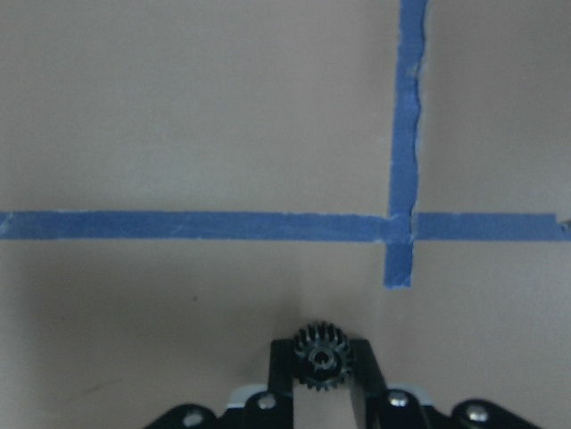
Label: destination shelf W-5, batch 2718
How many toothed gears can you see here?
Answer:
There is one toothed gear.
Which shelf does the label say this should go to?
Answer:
Shelf W-5
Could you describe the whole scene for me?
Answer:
A dark gripper at the bottom of the view has a small dark gear between its fingers. Below it is a plain, pale greyish surface marked with strips of blue tape, one running across and another crossing it on the right side.
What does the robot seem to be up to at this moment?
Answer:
It seems to be holding a small gear in its gripper, perhaps to move or place it.
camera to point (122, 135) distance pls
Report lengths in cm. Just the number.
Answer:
14.0
